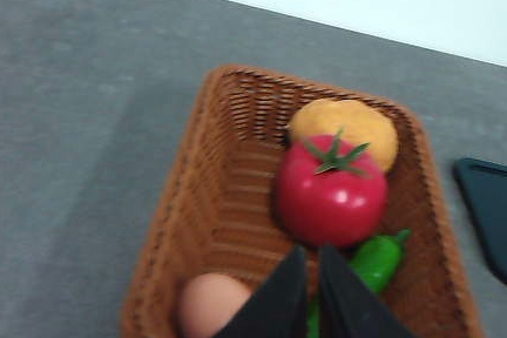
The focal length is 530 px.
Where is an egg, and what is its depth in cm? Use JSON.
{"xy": [211, 308], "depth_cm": 28.9}
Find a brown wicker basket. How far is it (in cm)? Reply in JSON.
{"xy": [221, 190], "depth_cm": 41.1}
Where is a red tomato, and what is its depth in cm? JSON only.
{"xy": [331, 190], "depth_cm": 35.5}
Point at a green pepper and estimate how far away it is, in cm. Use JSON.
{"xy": [373, 263], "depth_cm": 35.5}
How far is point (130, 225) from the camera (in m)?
0.379
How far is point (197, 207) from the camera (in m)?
0.356
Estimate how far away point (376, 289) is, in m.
0.347
